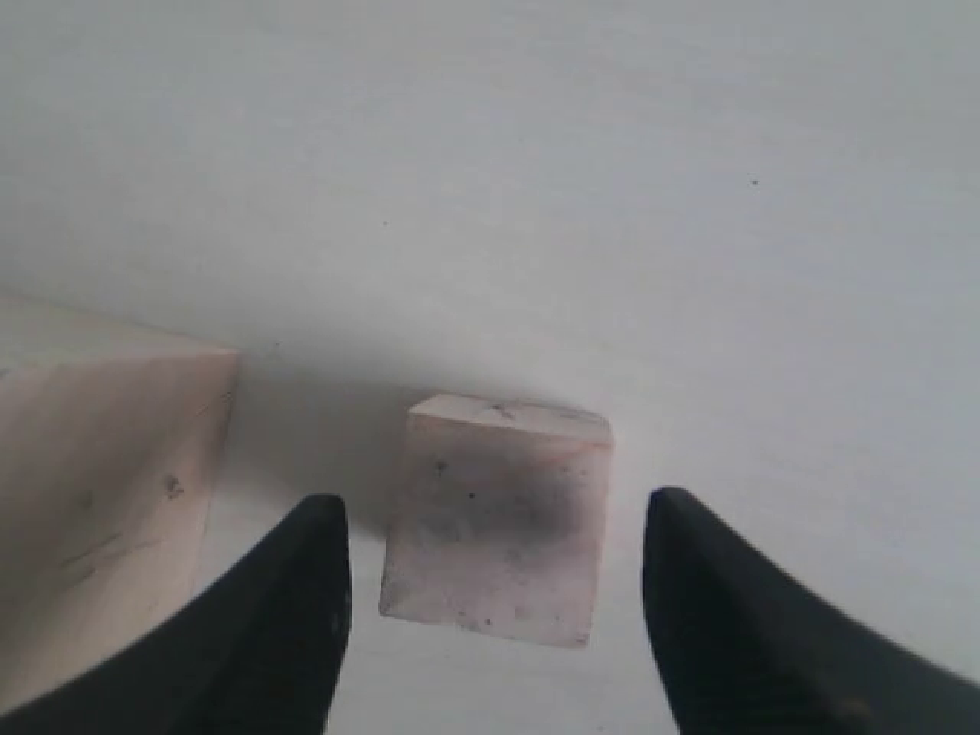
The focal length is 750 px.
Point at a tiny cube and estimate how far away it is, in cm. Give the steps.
Pixel: (493, 529)
Edge pixels: (394, 502), (603, 532)
Span in the image = √((603 − 394)² + (532 − 502)²) = 211 px
Physical span ≈ 4.0 cm
Depth = focal length × physical span ÷ span in the image = 750 × 4.0 ÷ 211 = 14.2 cm
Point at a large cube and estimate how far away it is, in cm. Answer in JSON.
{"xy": [92, 490], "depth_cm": 14.7}
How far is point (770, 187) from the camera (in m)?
0.175
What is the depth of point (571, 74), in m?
0.181
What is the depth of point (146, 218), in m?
0.194
